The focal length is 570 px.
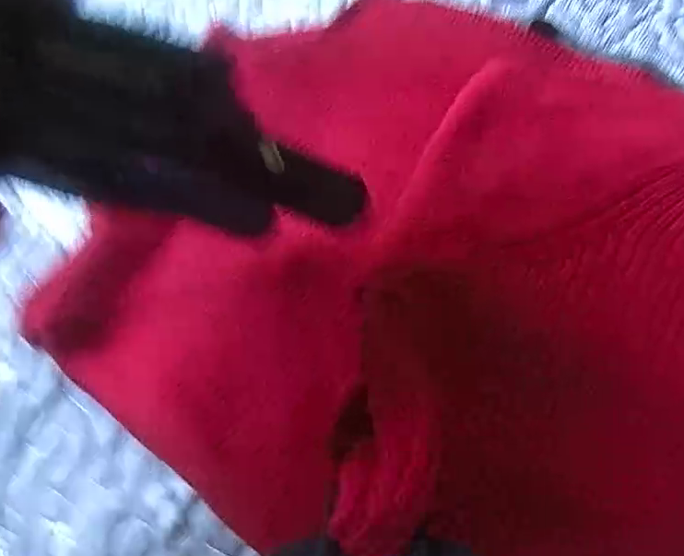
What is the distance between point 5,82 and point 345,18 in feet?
0.839

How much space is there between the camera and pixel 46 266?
0.999 feet

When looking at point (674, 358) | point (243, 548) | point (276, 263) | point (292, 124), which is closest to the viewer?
point (674, 358)

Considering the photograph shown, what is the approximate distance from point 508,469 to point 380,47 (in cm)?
23.1

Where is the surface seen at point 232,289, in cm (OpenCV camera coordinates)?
(-4.6, 0.4, 23.5)

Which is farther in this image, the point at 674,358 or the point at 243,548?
the point at 243,548

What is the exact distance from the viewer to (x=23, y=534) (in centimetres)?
23.5

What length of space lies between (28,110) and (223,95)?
0.045m

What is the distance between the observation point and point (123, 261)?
255 millimetres

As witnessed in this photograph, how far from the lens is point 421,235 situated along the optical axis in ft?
0.690

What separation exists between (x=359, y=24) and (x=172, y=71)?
0.746 ft

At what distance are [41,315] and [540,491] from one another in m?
0.231

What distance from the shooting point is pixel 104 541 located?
21.6 centimetres

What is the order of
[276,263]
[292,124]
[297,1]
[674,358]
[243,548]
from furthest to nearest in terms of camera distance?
[297,1] → [292,124] → [276,263] → [243,548] → [674,358]

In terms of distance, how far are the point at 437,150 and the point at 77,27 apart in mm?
154

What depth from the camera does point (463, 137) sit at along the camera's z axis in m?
0.231

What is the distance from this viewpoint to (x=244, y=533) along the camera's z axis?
0.189m

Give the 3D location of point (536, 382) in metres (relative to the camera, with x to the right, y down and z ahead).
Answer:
(0.062, 0.032, 0.172)

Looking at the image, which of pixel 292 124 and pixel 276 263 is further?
pixel 292 124

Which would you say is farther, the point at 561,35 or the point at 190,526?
the point at 561,35

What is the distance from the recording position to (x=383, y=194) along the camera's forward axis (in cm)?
23.4

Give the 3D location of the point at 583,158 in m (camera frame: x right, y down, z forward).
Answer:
(0.095, -0.051, 0.211)

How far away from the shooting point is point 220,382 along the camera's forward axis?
21.8cm
